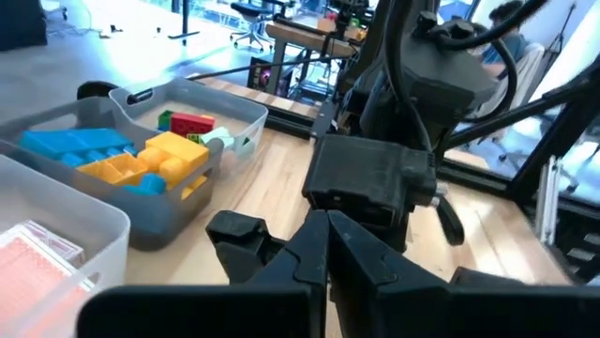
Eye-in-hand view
A string stretched from the spot at pixel (x=55, y=15) to the spot at pixel (x=330, y=269) would measure 4.98 m.
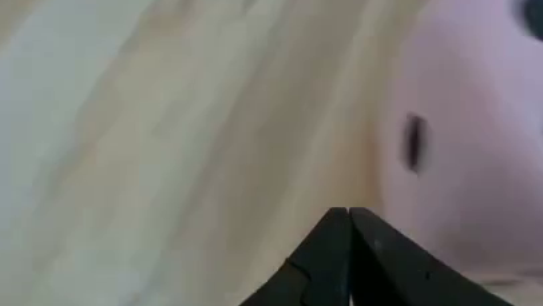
A string stretched from the spot at pixel (x=462, y=96) to the spot at pixel (x=150, y=201) would measure 0.11 m.
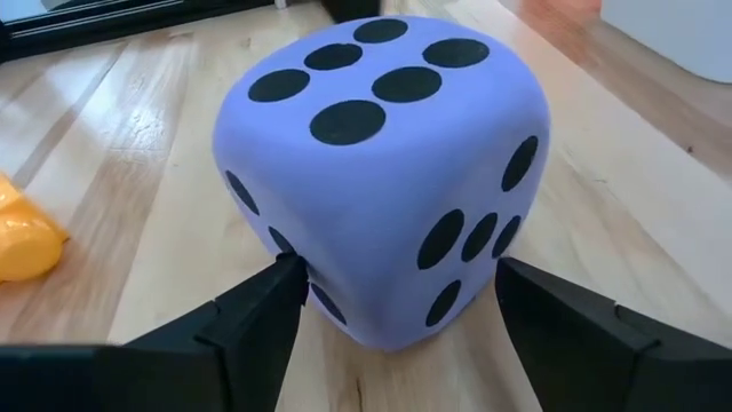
A string stretched from the spot at pixel (x=345, y=173) to the spot at pixel (x=404, y=22) would measure 0.07 m.
